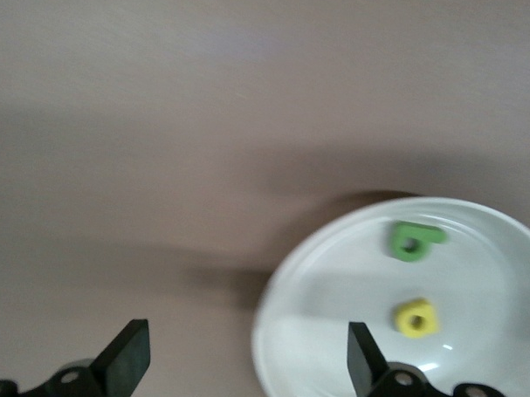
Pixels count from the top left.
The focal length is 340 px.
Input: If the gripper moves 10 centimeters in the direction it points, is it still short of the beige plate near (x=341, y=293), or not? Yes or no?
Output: no
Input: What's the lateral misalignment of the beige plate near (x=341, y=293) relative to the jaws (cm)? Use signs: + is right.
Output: 5.8
